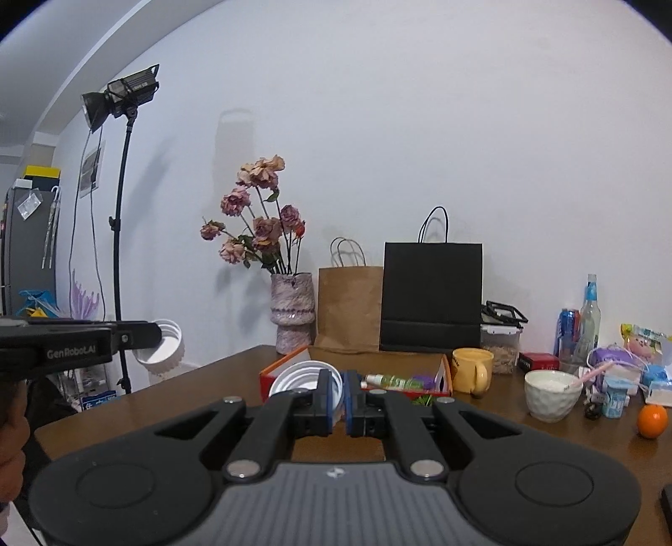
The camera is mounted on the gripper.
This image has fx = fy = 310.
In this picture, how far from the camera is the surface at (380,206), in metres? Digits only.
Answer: 0.884
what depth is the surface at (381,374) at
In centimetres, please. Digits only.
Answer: 70.4
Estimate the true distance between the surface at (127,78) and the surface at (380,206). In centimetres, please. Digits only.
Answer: 106.7
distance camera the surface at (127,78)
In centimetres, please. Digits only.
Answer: 73.0
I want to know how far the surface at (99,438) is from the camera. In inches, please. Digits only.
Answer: 14.2
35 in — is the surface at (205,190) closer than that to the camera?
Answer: Nope
